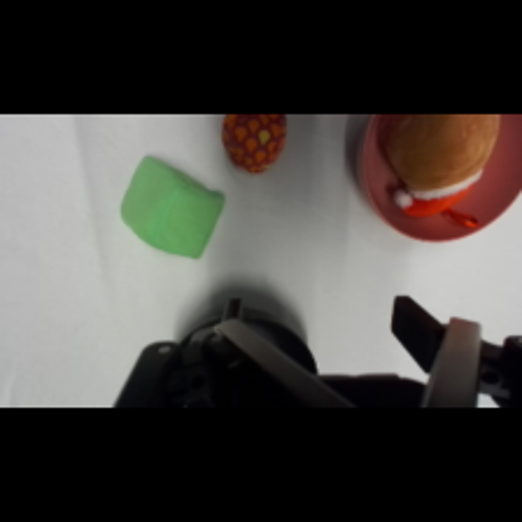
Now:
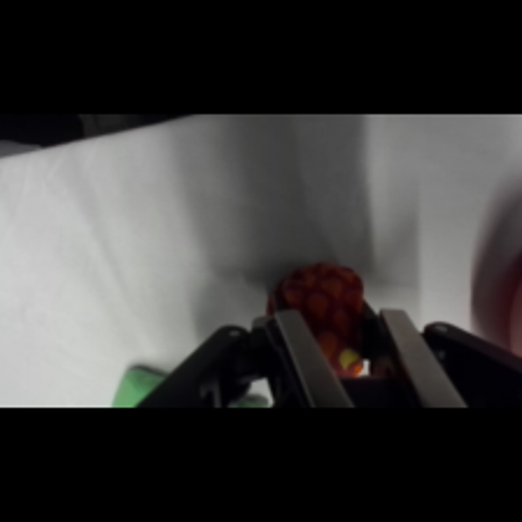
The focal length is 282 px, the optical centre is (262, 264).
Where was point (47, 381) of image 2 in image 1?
[95, 158]
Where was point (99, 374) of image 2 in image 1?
[127, 158]
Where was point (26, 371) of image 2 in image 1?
[84, 149]
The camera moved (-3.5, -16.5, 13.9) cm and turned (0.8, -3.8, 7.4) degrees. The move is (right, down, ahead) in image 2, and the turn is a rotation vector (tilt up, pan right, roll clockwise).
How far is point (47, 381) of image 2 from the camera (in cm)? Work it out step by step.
In image 1: (95, 158)
Lens distortion: small
Corrected for the turn = (95, 158) rotated by (-0.8, 3.8, -7.4) degrees = (109, 187)
Shift in y = 187 - 381 = -194 px
Pixels from centre = 187 - 264 = -77 px
Depth = (focal length * move down - pixels from centre * move ahead) / shift = (282 * (-16.5) - (-77) * 13.9) / (-194) = (-4653 - (-1070.3)) / (-194) = -3582.7 / (-194) = 18.5 cm
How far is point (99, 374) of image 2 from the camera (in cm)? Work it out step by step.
In image 1: (127, 158)
Lens distortion: small
Corrected for the turn = (127, 158) rotated by (-0.8, 3.8, -7.4) degrees = (138, 182)
Shift in y = 182 - 374 = -192 px
Pixels from centre = 182 - 264 = -82 px
Depth = (focal length * move down - pixels from centre * move ahead) / shift = (282 * (-16.5) - (-82) * 13.9) / (-192) = (-4653 - (-1139.8)) / (-192) = -3513.2 / (-192) = 18.3 cm
